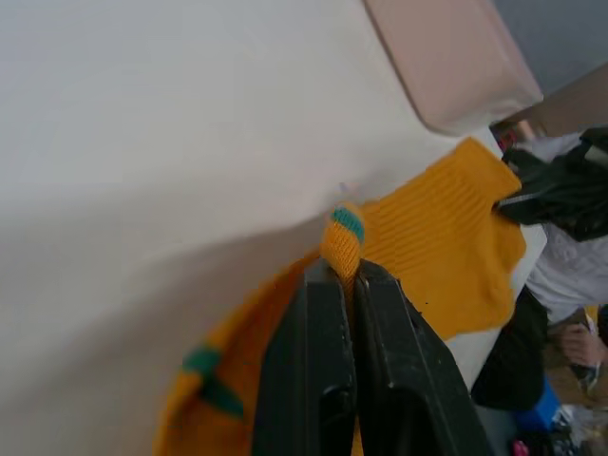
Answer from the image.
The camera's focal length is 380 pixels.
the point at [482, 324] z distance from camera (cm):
18.8
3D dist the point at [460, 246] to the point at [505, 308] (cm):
5.2
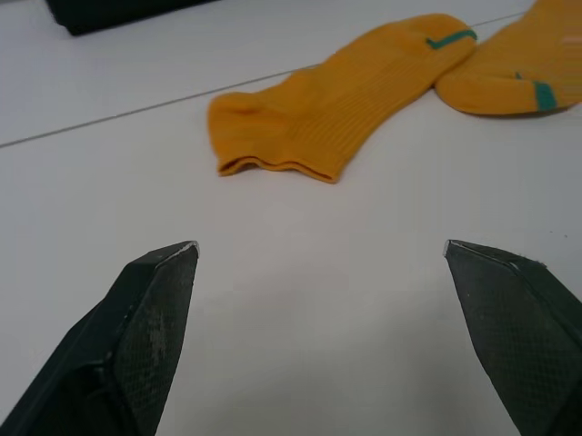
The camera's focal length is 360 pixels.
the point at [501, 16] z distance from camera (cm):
30.5
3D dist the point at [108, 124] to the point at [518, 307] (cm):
26.9
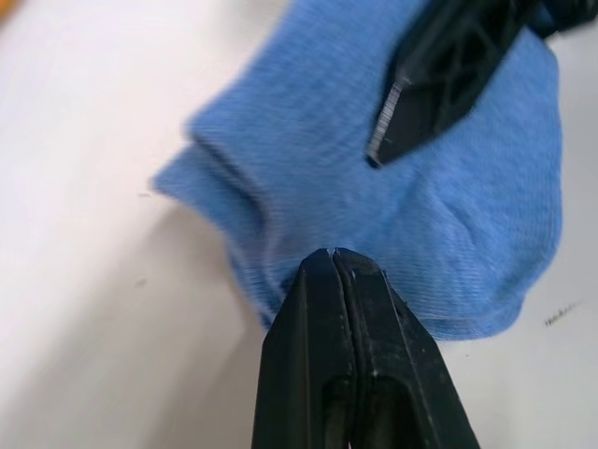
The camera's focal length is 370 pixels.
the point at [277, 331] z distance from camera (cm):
6.8
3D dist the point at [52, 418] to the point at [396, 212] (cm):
10.0
